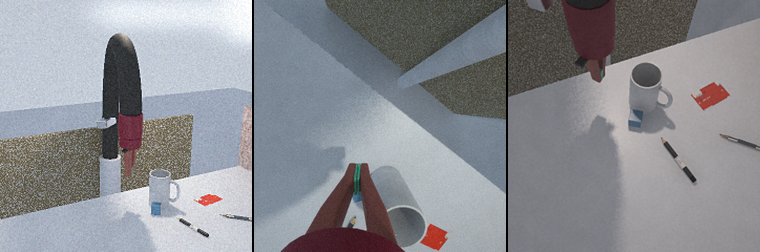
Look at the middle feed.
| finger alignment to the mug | right by 0.06 metres and down by 0.05 metres |
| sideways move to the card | right by 0.17 metres |
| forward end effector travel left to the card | 0.11 metres |
